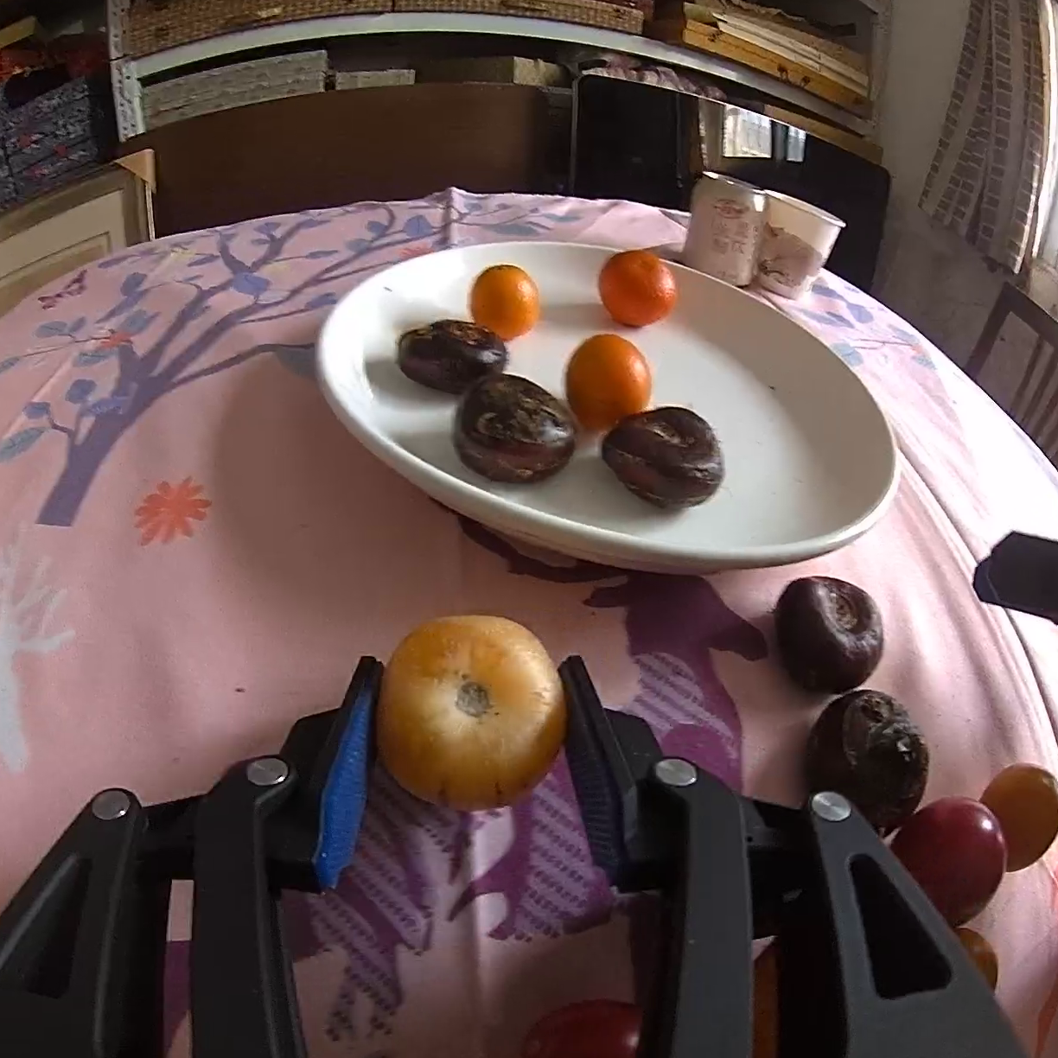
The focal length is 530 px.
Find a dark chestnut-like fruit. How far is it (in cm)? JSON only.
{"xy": [512, 430], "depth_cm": 16.7}
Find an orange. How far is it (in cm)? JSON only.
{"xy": [637, 286], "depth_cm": 25.1}
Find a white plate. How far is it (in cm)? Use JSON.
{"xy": [810, 457], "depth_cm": 19.9}
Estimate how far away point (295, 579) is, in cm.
16.0
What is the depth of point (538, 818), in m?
0.116
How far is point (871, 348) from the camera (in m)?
0.303
